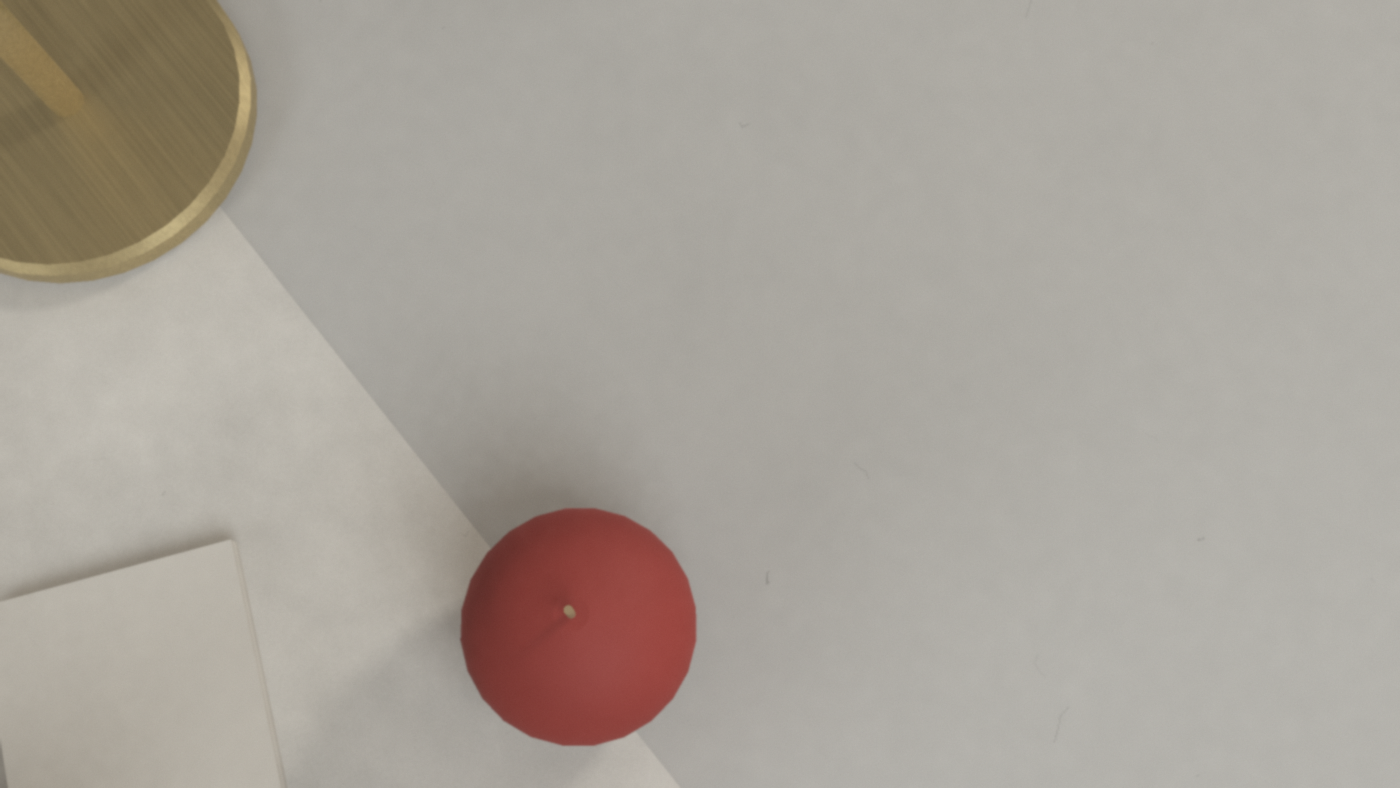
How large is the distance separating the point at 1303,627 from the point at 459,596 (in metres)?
0.280

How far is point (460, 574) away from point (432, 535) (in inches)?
0.65

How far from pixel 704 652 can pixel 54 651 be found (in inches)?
8.25

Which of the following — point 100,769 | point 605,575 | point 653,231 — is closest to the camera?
point 605,575

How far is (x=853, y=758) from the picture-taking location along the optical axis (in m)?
0.477

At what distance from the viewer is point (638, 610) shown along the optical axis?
0.426m

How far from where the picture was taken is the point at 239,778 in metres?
0.466

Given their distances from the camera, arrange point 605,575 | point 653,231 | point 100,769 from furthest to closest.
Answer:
point 653,231 > point 100,769 > point 605,575

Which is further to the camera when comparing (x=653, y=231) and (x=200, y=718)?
(x=653, y=231)

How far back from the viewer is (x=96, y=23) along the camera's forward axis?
0.526 meters

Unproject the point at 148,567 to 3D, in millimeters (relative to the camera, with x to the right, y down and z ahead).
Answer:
(-180, 57, 482)

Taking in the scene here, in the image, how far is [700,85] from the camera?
1.762 feet

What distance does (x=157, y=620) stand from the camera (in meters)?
0.478

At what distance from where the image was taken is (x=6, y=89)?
519mm

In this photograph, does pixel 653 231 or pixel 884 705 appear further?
pixel 653 231

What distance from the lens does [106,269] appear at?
1.665 feet

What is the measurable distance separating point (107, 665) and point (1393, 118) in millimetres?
484

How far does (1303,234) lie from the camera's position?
1.719 feet

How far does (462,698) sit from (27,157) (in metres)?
0.242

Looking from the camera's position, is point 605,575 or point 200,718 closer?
point 605,575

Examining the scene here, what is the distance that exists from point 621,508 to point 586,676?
88 millimetres

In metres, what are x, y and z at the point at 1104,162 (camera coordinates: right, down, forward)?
(0.145, -0.083, 0.530)

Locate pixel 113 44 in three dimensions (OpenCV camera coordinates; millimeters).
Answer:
(-208, -124, 524)
